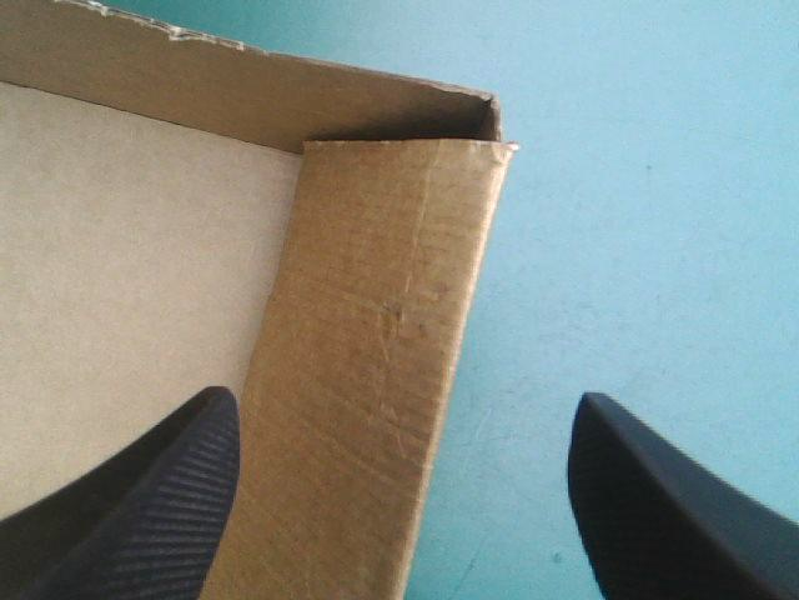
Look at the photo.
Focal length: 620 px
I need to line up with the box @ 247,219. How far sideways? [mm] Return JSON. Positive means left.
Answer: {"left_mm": 64}
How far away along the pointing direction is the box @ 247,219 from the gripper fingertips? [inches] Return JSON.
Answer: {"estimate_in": 5.7}
